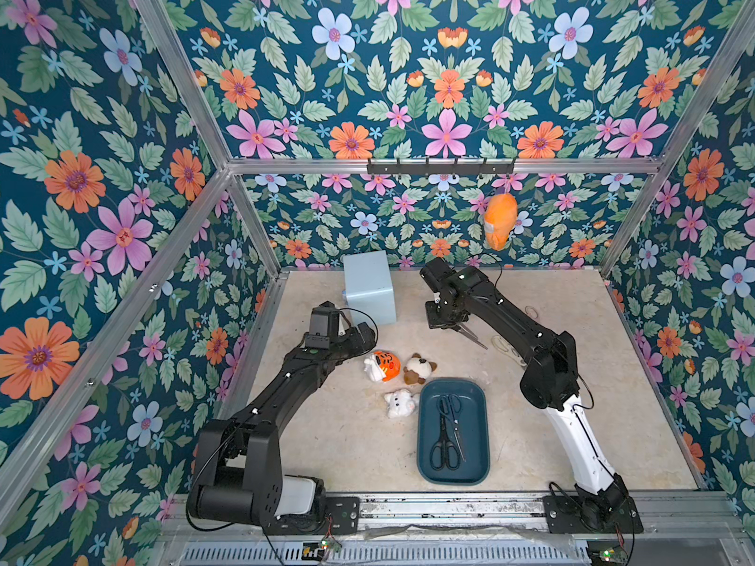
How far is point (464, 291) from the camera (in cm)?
68.2
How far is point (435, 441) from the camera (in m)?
0.850
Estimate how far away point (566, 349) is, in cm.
59.8
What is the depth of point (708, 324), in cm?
82.9
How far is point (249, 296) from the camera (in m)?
1.121
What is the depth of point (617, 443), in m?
0.852
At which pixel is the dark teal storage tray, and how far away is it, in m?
(475, 392), 0.877 m
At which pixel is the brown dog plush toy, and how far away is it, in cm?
(417, 370), 94.4 cm
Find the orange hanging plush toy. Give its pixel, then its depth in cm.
(501, 210), 98.4 cm
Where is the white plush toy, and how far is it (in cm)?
(401, 403), 88.0 cm
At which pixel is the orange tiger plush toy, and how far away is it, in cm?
(381, 365), 92.4 cm
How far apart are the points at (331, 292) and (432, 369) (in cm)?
44.6
